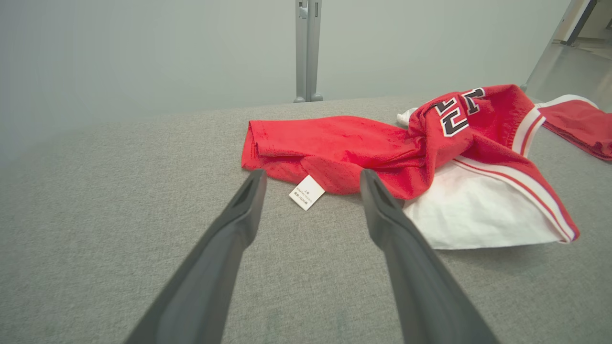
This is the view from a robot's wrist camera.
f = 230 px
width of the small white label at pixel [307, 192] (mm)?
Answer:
About 30 millimetres.
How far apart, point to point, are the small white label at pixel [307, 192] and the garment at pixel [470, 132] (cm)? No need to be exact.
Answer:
About 18 centimetres.
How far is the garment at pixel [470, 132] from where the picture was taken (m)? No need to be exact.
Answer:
About 0.23 metres.
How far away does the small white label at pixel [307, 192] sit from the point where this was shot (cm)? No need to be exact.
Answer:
About 25 centimetres.
